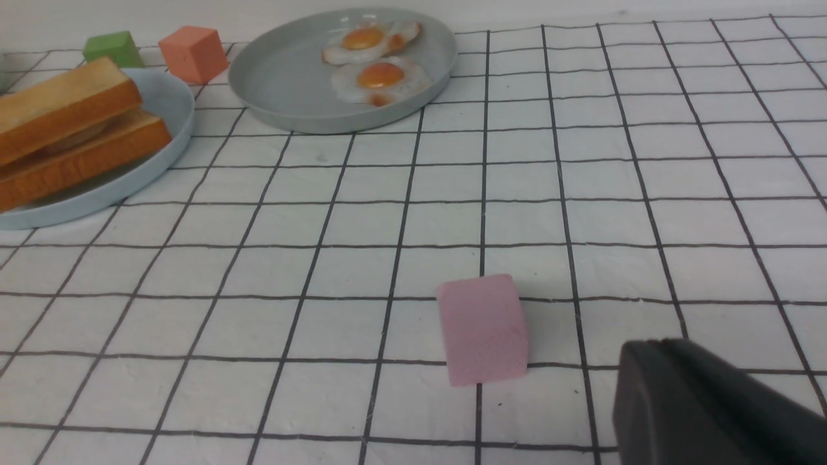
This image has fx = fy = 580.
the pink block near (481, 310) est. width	3.5cm
